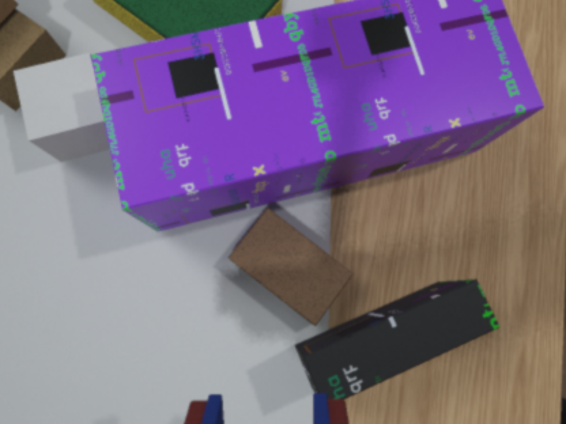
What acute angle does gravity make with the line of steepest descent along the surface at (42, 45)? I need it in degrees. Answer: 1 deg
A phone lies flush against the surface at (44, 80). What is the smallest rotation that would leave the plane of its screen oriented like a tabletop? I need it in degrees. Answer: 0 deg
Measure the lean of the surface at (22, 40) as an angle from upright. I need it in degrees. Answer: 90 deg
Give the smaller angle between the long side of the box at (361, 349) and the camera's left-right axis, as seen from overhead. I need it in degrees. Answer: 23 deg
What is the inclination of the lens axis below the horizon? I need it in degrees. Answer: 80 deg
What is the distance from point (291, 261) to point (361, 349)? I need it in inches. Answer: 2.6 inches
